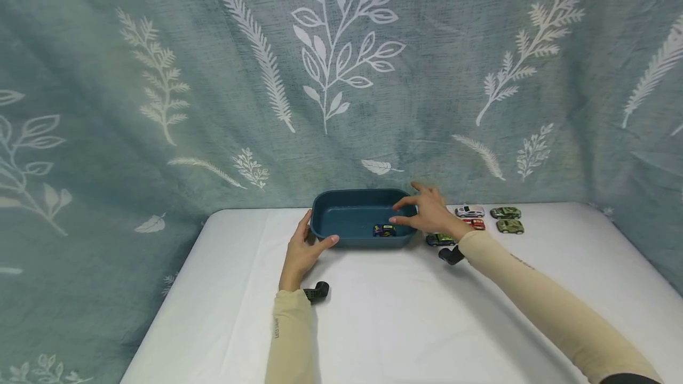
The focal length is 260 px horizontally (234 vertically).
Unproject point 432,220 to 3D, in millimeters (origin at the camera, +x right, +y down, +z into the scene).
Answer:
(184, 61, 494)

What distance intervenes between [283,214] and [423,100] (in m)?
0.468

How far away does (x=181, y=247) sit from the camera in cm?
64.9

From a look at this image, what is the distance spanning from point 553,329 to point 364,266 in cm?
32.4

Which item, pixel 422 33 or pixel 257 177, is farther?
pixel 257 177

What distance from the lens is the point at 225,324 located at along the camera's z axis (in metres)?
0.519

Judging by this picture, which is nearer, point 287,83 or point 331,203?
point 287,83

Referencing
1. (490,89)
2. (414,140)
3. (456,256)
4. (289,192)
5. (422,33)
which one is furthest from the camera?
(289,192)

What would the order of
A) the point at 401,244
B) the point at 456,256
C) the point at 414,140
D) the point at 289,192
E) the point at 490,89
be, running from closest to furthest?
the point at 490,89
the point at 456,256
the point at 414,140
the point at 401,244
the point at 289,192

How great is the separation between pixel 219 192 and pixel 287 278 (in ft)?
1.141

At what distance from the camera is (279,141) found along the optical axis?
559mm

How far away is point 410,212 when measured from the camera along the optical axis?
0.649m

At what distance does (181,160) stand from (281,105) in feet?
0.926

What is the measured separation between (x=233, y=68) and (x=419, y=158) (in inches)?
16.53

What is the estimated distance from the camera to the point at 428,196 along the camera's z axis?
0.547 meters

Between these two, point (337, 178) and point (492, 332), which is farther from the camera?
point (337, 178)

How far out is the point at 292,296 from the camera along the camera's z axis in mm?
479

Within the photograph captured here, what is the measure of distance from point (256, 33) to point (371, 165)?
34.7cm

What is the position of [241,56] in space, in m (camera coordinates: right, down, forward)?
(-0.151, -0.245, 0.432)

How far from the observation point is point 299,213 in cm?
73.0

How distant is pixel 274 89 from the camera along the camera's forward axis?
47.3cm

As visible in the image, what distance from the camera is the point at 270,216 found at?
0.726m

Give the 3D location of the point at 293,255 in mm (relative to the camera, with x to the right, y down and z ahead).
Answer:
(-82, 147, 544)
